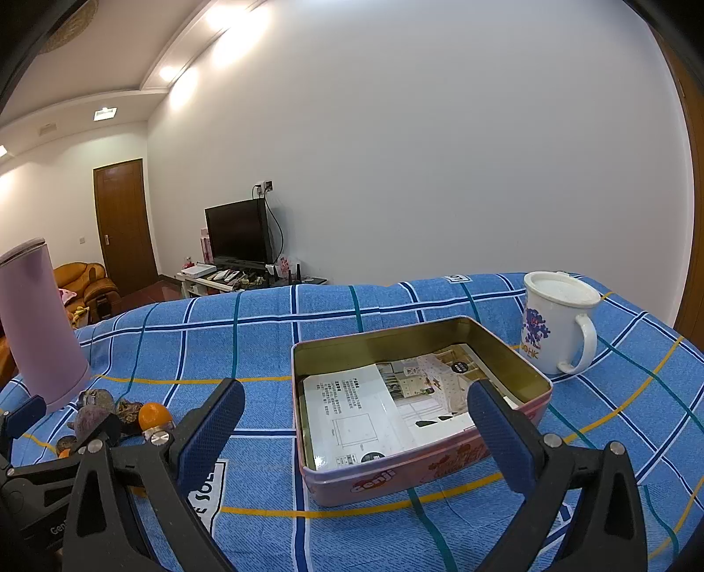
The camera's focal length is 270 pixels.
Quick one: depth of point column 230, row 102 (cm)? 157 centimetres
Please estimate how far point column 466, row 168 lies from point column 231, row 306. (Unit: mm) 1100 millimetres
